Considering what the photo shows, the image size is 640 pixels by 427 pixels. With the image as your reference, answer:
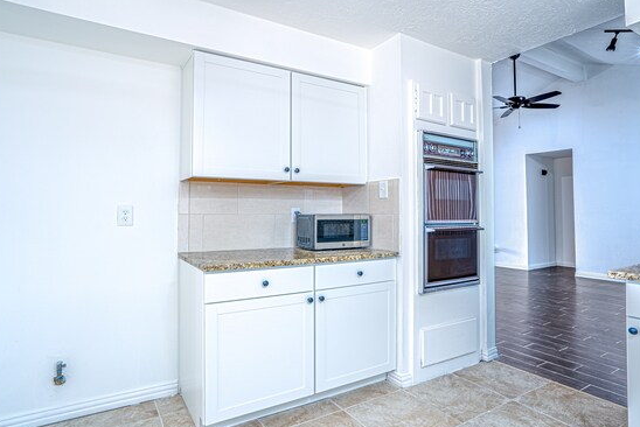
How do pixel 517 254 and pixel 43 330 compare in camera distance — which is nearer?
pixel 43 330

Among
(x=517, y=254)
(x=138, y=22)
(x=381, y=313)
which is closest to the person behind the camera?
(x=138, y=22)

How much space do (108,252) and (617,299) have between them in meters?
5.73

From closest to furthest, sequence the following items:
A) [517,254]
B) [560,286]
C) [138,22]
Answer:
[138,22], [560,286], [517,254]

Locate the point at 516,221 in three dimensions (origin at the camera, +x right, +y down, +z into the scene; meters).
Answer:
(3.85, 0.14, 7.54)

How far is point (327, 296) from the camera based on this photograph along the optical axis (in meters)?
2.26

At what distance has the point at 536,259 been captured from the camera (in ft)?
24.9

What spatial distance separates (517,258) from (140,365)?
23.6 ft

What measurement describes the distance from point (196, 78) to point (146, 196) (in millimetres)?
778

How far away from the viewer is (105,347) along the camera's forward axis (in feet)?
7.35

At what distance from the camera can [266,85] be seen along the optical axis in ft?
7.89

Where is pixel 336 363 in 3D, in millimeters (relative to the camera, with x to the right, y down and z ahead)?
(101, 893, 2307)

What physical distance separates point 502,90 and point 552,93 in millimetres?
2410

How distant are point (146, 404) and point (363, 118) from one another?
2.33 meters

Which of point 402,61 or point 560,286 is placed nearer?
point 402,61

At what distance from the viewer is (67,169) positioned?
2144 mm

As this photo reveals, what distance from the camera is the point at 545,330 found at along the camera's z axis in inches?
145

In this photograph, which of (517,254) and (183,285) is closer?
(183,285)

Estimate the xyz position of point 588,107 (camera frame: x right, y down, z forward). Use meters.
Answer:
(4.47, -1.76, 6.39)

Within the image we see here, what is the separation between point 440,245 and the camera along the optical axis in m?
2.61

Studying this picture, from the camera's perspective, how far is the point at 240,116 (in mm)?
2315

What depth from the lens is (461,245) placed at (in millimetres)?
2746

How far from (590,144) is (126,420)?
290 inches
